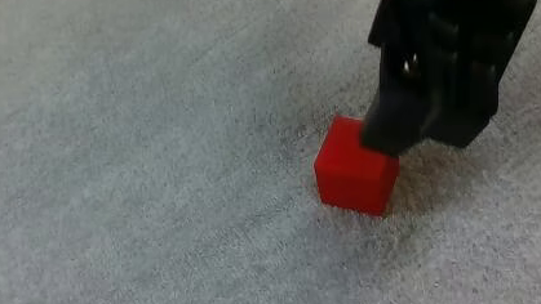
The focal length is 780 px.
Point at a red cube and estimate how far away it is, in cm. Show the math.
Position in the image: (354, 174)
Endpoints: (319, 153), (394, 180)
Size in pixels = sqrt((394 - 319)^2 + (180 - 153)^2) = 80 px
Physical size: about 4.8 cm
Distance = focal length * physical size / size in pixels = 780 * 4.8 / 80 = 46.8 cm
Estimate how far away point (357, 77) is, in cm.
52.8
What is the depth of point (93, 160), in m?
0.526
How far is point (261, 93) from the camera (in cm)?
53.5
